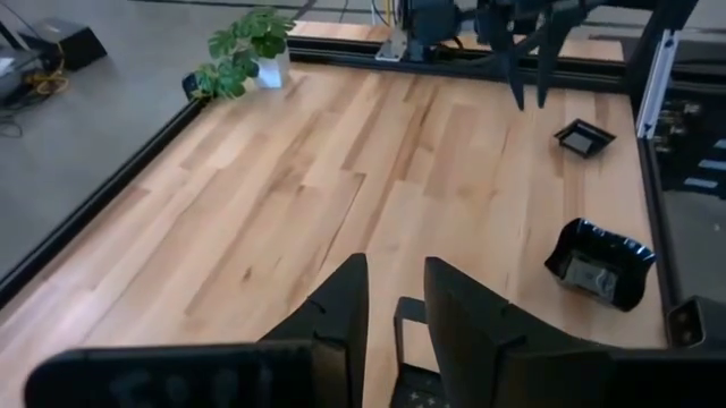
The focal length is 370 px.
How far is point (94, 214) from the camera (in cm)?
53.4
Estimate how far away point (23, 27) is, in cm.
285.1
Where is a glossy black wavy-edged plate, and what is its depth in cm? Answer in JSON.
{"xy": [598, 261], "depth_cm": 40.9}
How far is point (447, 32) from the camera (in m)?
0.331
